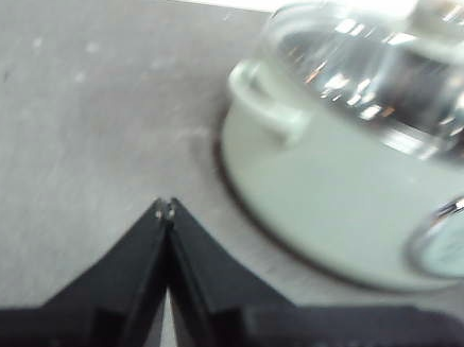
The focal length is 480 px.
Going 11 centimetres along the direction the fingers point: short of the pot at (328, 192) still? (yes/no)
Yes
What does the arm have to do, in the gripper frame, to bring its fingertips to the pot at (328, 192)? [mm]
Right 112 millimetres, then down 93 millimetres, then forward 178 millimetres
